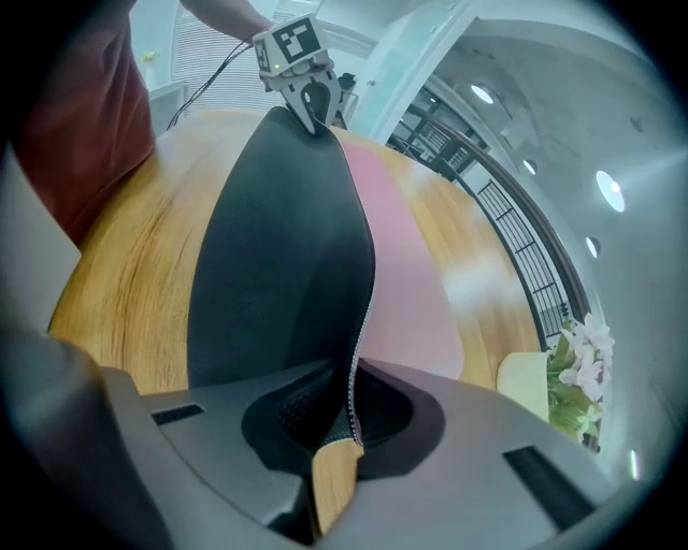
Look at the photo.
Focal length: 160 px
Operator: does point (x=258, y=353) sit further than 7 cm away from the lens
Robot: yep
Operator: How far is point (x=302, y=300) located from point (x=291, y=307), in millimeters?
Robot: About 10 mm.
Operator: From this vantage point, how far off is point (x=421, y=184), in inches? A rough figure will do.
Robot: Point (x=421, y=184) sits about 13 in away.
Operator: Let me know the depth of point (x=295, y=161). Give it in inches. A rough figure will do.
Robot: The camera is 6 in from point (x=295, y=161).
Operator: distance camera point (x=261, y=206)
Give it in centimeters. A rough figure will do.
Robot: 13 cm or so.
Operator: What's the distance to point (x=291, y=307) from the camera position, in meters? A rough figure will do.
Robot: Maybe 0.11 m.
